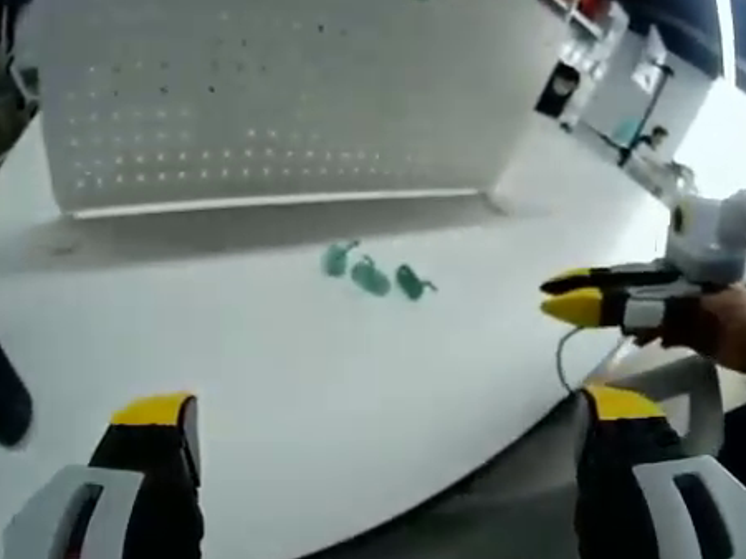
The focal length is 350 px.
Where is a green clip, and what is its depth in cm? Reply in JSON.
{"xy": [366, 273], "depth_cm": 40.0}
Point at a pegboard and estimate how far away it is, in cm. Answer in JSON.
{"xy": [237, 47], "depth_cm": 29.2}
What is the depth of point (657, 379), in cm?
26.6
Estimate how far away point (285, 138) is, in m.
0.39
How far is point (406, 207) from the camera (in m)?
0.55
